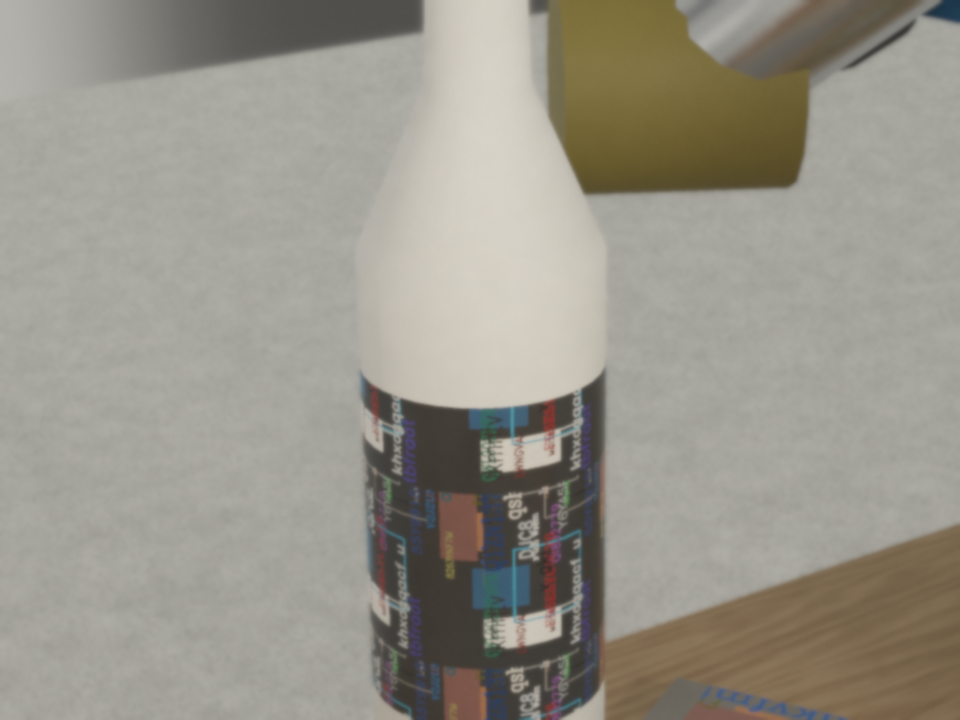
Query: I'm trying to figure out if the spot at pixel x=678, y=575 or the spot at pixel x=485, y=443 is closer to the camera. Which? Answer in a sentence.
Result: In the comparison between the spot at pixel x=678, y=575 and the spot at pixel x=485, y=443, the closer to the camera is the spot at pixel x=485, y=443.
Query: Pick the farther one: the spot at pixel x=571, y=690 or the spot at pixel x=609, y=622. Answer in a sentence.
Result: Between the spot at pixel x=571, y=690 and the spot at pixel x=609, y=622, the one lying at greater depth is the spot at pixel x=609, y=622.
Query: Checking: how far is the spot at pixel x=727, y=201 from my camera right now? Answer in a sentence.
Result: Measured from the camera, the spot at pixel x=727, y=201 is 4.1 m away.
Query: Determine whether the spot at pixel x=708, y=159 or the spot at pixel x=591, y=204 is closer to the camera. Answer in a sentence.
Result: Out of the spot at pixel x=708, y=159 and the spot at pixel x=591, y=204, closest to the camera is the spot at pixel x=708, y=159.
